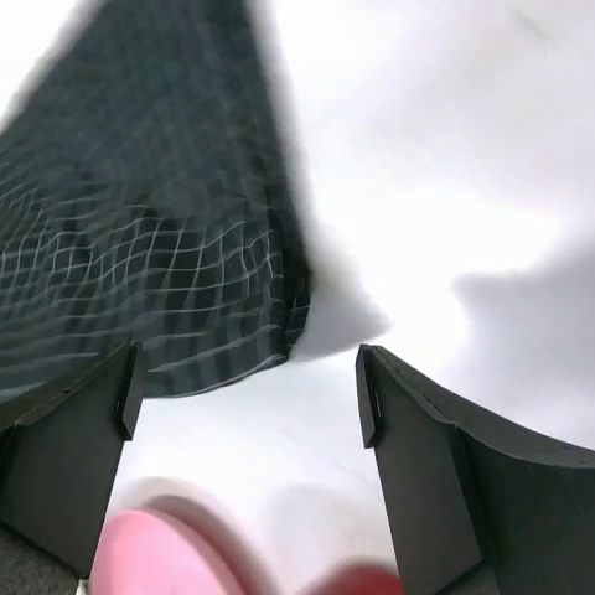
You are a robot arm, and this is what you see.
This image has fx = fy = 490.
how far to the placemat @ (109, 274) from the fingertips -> 232mm
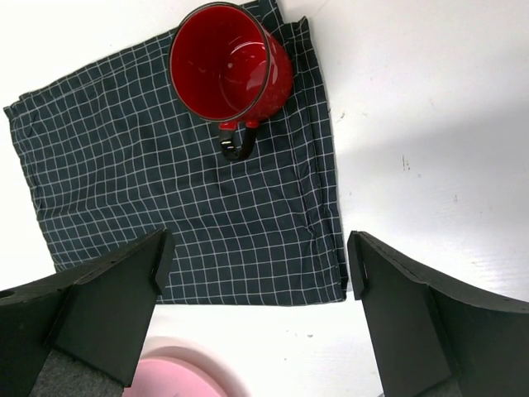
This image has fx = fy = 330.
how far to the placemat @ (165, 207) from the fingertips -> 260mm
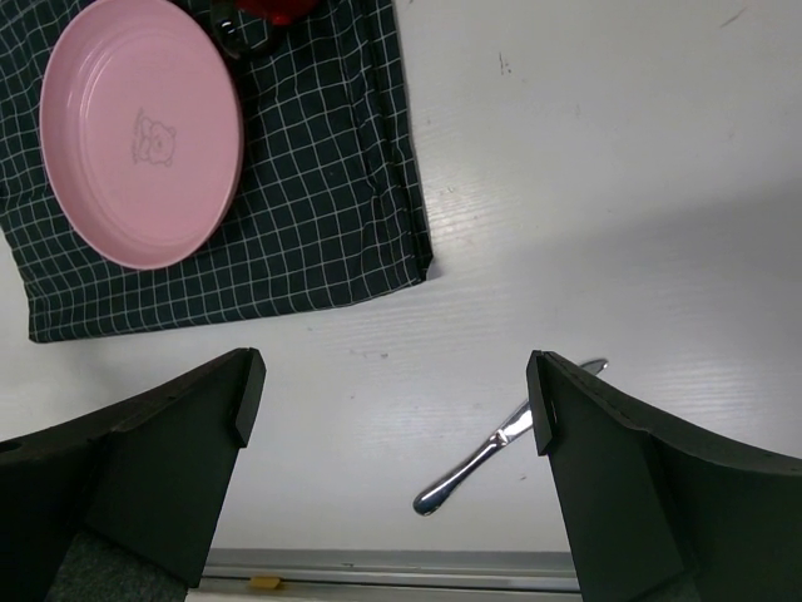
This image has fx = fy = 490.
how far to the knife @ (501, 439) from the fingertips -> 228mm
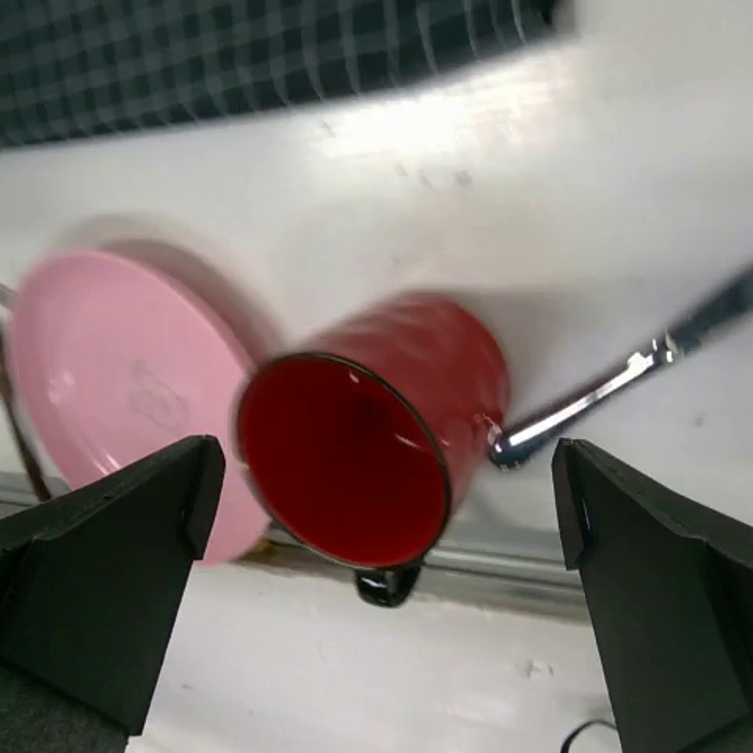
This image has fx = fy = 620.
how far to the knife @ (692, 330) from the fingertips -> 140mm
